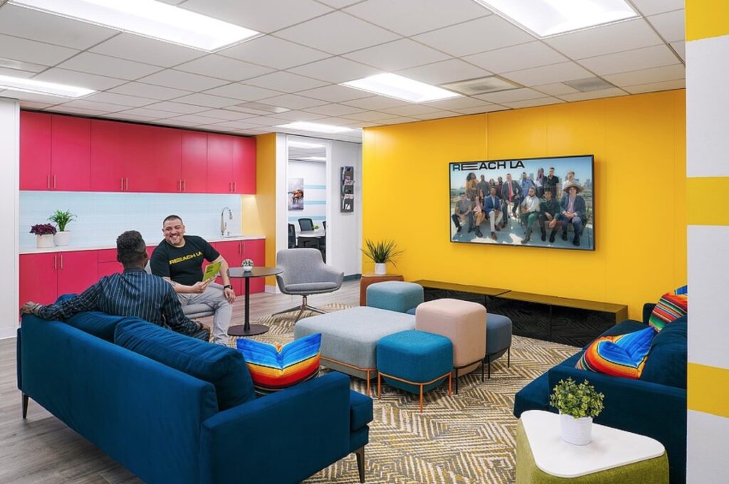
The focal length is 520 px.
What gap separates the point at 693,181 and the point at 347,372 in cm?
312

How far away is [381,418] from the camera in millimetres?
3789

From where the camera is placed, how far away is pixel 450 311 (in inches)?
167

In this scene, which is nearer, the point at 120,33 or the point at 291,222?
the point at 120,33

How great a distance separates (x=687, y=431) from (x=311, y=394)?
1556mm

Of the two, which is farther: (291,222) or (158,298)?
(291,222)

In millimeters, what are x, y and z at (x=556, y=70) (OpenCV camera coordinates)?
(1757, -1568, 4750)

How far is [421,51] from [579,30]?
46.6 inches

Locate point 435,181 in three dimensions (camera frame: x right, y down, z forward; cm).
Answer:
(102, -87, 743)

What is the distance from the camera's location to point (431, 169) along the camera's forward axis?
294 inches

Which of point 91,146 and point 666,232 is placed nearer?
point 666,232

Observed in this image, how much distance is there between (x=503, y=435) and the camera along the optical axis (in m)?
3.51

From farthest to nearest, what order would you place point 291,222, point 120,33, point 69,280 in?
point 291,222
point 69,280
point 120,33

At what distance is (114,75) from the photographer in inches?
191

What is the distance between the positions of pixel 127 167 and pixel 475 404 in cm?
600

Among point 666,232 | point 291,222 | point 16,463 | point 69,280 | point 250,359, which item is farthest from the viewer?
point 291,222

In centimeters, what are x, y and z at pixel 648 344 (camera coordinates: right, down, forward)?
(151, 55, 276)

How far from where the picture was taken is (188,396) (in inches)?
84.2

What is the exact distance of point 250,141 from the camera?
9.20 m

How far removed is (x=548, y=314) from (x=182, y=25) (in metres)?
4.68

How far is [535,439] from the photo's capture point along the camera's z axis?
2217 millimetres

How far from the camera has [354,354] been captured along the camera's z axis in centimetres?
421

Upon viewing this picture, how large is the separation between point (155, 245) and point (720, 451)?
24.6 feet
